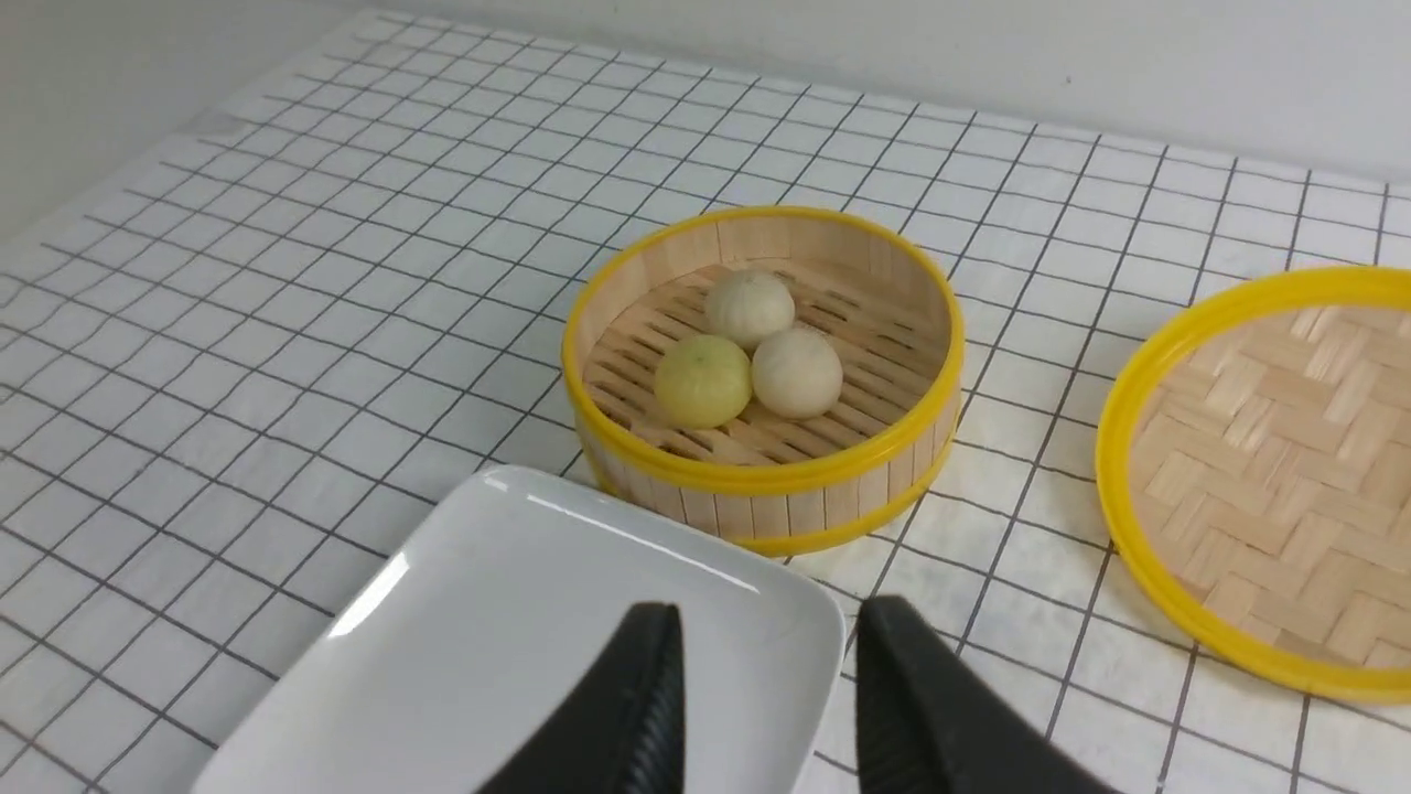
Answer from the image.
Operator: Width of the basket seen at column 786, row 486 please. Reply in plain English.
Robot: Somewhere near 0.227m.
Operator: Say the depth of the basket seen at column 786, row 486. Reply in plain English.
Robot: 0.485m, roughly.
